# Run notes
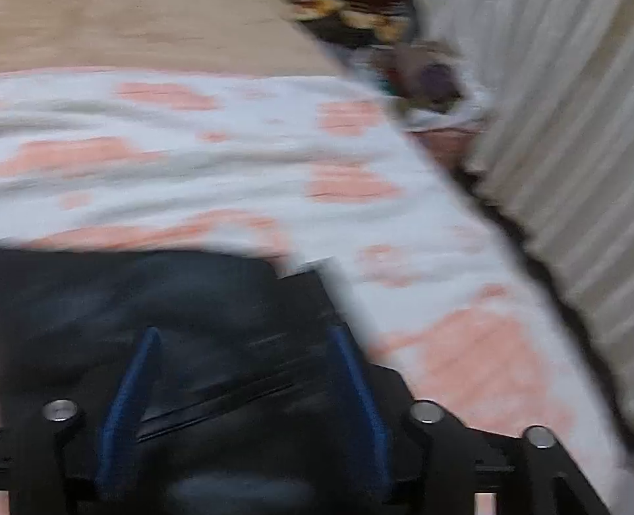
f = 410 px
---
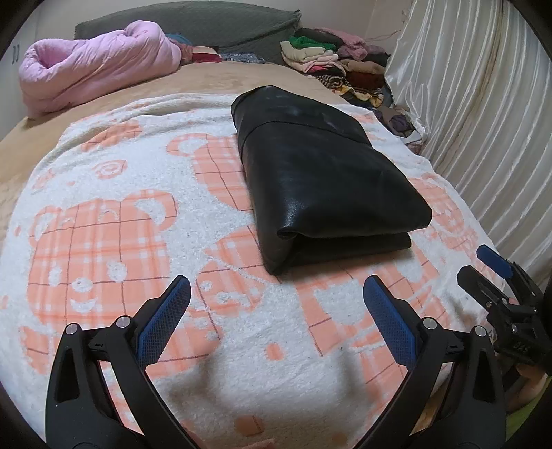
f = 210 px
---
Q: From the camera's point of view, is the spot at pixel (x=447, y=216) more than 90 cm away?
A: No.
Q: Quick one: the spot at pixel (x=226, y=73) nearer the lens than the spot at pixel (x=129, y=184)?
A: No.
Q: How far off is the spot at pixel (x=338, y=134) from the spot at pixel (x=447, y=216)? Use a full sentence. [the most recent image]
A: The spot at pixel (x=338, y=134) lies at a distance from the spot at pixel (x=447, y=216) of about 33.4 cm.
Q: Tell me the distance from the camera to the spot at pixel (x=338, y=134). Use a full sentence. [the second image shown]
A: Relative to the camera, the spot at pixel (x=338, y=134) sits at a depth of 26.6 cm.
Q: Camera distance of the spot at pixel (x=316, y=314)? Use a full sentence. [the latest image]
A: The distance from the camera to the spot at pixel (x=316, y=314) is 18.2 cm.
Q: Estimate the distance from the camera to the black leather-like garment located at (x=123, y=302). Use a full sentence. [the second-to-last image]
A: From the lens, the black leather-like garment located at (x=123, y=302) is about 25.2 cm away.
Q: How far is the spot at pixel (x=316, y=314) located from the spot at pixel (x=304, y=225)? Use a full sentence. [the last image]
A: As the crow flies, the spot at pixel (x=316, y=314) to the spot at pixel (x=304, y=225) is 8.7 cm.
